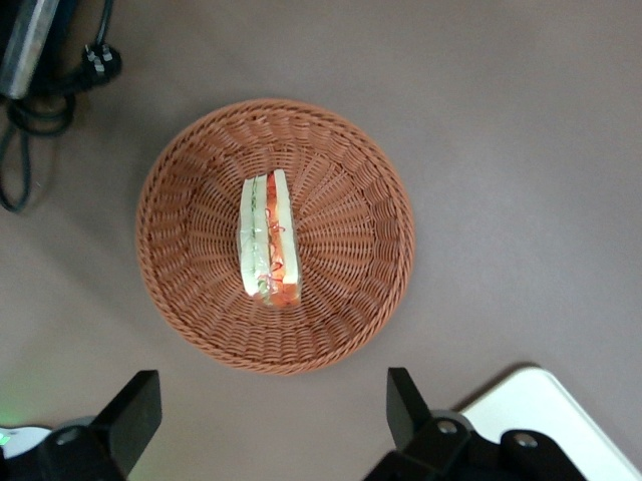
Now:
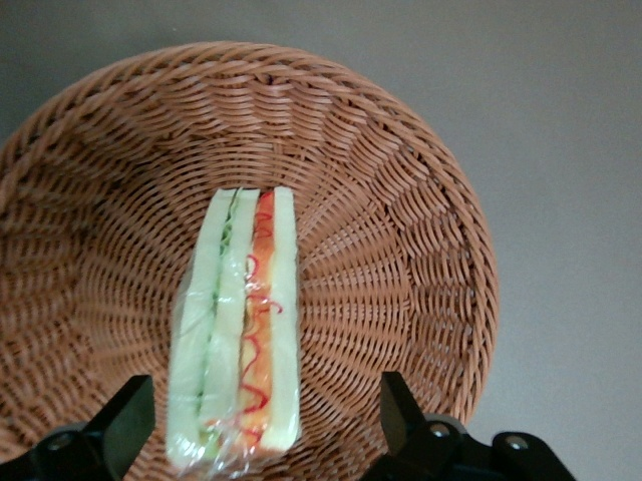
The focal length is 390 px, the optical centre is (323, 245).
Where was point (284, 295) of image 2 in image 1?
[285, 223]
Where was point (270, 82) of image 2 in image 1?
[254, 118]
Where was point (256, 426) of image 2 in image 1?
[279, 275]
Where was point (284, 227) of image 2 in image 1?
[281, 191]
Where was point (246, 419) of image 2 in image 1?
[274, 273]
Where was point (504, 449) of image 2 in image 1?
on the gripper
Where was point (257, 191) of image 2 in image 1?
[265, 176]
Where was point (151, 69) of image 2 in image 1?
[197, 130]
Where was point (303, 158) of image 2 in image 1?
[286, 150]
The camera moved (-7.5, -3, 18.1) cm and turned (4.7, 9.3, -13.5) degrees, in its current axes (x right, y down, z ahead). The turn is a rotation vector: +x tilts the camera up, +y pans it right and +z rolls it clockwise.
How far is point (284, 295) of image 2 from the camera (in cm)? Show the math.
Same point in image 1: (285, 223)
Lens distortion: small
Without the rotation = (285, 223) rotated by (-4.7, -9.3, 13.5) degrees = (223, 239)
Disparity in x = 223 - 284 = -61 px
Pixels from centre = 223 - 323 = -100 px
Depth = (focal length · move right - pixels from centre · move ahead) / disparity = (390 · (-7.5) - (-100) · 18.1) / (-61) = (-2925 - (-1810)) / (-61) = -1115 / (-61) = 18.3 cm
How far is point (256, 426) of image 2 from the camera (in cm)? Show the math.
Same point in image 1: (279, 275)
Lens distortion: small
Without the rotation = (279, 275) rotated by (-4.7, -9.3, 13.5) degrees = (203, 290)
Disparity in y = 290 - 426 = -136 px
Pixels from centre = 290 - 245 = 45 px
Depth = (focal length · move down - pixels from centre · move ahead) / disparity = (390 · (-3) - 45 · 18.1) / (-136) = (-1170 - 814.5) / (-136) = -1984.5 / (-136) = 14.6 cm
